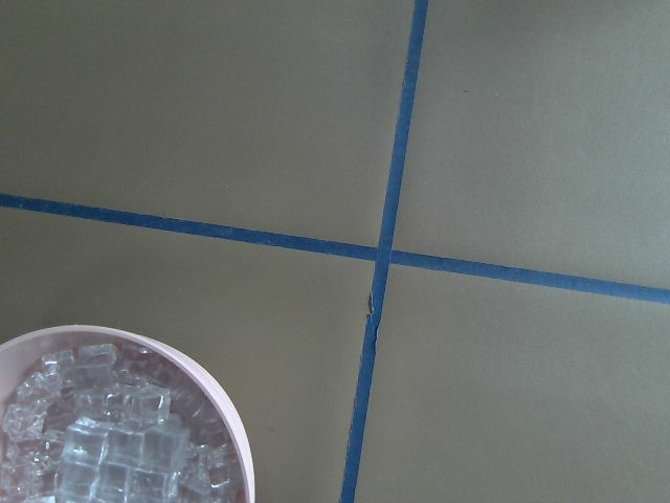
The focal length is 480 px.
What depth would a depth sensor at the camera report for the spot at pixel (370, 143) in centimetres?
It's 37.0 cm away.
Let me know the depth of the spot at pixel (237, 324). In centimetres, please.
Maybe 36.6 cm.
If I'm looking through this camera, how far away is the spot at pixel (548, 118) in centimetres?
I'd estimate 36.2 cm.
Please report the distance between the lens and the spot at pixel (294, 311). In centimetres, please.
Close to 36.4 cm.
Tell me how far into the scene the spot at pixel (98, 210) sits, measured from the camera. In centimetres, please.
38.1 cm.
Find the distance between the spot at pixel (590, 86) and the camera. In centimetres, please.
I'd say 36.1 cm.
From the camera, how far is the spot at pixel (541, 279) in centimetres?
Estimated at 35.4 cm.
